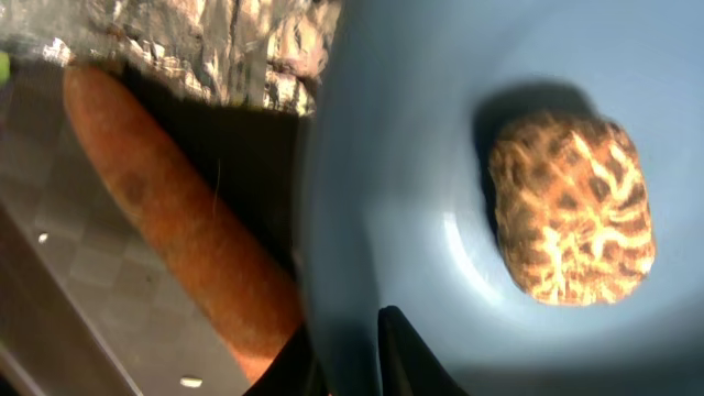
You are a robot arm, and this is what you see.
Tell me the distance from the viewpoint to point (659, 358). (in m) Format: JSON -> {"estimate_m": 0.123}
Taking depth into account, what's the distance between the plate at pixel (462, 89) and point (606, 145)? (in m) Format: JSON -> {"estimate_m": 0.037}
Find the depth of the plate at pixel (462, 89). (in m) Format: JSON -> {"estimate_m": 0.093}
Range to point (635, 25)? (in m) Format: JSON -> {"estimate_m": 0.094}
Which of point (630, 355) and point (606, 145) is at the front, depth-wise? Format: JSON -> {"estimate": "point (606, 145)"}
What is the depth value of point (655, 72)? (in m) Format: JSON -> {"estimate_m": 0.098}
